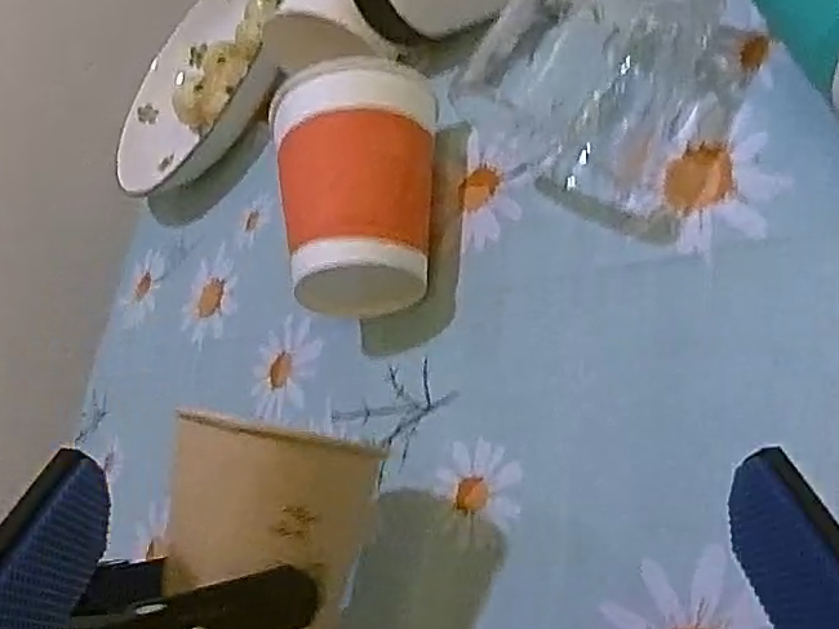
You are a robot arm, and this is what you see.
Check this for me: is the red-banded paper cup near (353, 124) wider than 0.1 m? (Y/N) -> N
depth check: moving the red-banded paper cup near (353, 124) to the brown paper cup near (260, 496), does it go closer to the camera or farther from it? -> closer
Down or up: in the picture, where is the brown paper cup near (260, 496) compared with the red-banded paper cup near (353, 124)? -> down
